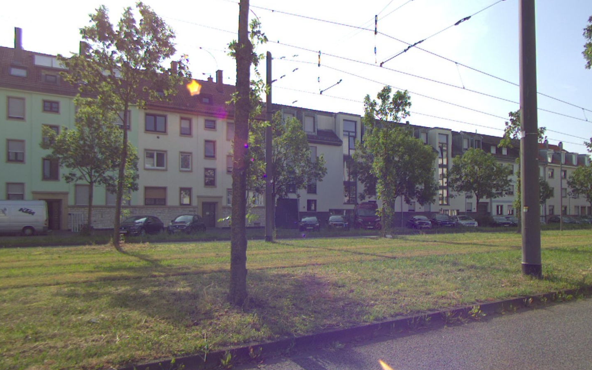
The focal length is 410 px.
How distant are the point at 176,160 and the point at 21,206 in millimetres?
12730

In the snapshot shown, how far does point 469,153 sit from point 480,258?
122 feet

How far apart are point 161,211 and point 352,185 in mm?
22572

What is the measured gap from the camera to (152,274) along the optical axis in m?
7.91

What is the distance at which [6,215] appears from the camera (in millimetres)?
27250

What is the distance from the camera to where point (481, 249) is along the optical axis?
12833 millimetres

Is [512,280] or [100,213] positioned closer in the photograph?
[512,280]

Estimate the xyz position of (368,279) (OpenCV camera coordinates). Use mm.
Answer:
(1316, 1653, 7357)

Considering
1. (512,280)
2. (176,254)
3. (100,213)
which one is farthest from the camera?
(100,213)

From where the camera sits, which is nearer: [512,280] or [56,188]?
[512,280]

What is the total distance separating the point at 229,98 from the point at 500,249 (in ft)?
35.7

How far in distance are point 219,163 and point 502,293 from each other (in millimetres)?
34307

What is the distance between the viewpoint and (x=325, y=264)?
9421 millimetres

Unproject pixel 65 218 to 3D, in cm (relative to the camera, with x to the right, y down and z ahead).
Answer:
(-1828, 252, 3179)

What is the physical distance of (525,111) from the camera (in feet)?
27.2

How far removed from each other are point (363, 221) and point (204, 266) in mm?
26055

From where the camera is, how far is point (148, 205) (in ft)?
116

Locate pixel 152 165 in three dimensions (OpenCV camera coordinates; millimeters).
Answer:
(-12662, -1593, 35537)

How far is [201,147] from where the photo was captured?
125ft

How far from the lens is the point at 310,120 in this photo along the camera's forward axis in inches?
1798

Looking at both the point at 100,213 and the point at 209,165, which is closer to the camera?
the point at 100,213

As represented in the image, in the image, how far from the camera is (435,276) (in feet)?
24.1

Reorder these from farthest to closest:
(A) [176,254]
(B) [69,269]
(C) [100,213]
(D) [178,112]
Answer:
(D) [178,112] → (C) [100,213] → (A) [176,254] → (B) [69,269]
